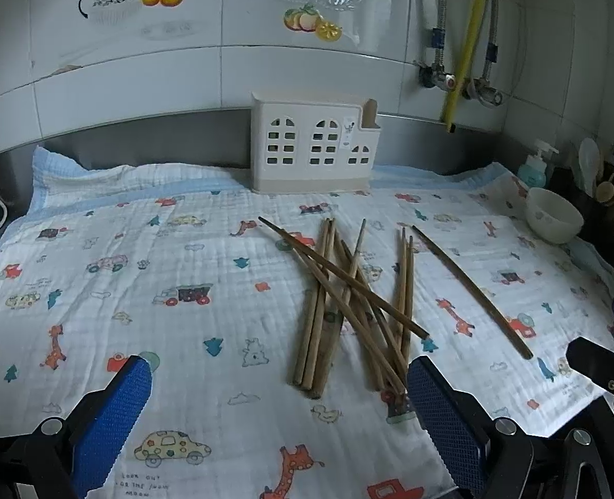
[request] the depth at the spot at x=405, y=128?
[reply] I'd estimate 56.3 centimeters.
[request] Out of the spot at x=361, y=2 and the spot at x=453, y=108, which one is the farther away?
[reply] The spot at x=453, y=108 is the more distant one.
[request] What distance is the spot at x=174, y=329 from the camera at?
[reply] The spot at x=174, y=329 sits about 24.6 centimeters away.
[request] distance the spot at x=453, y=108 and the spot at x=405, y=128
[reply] I get 13.1 centimeters.
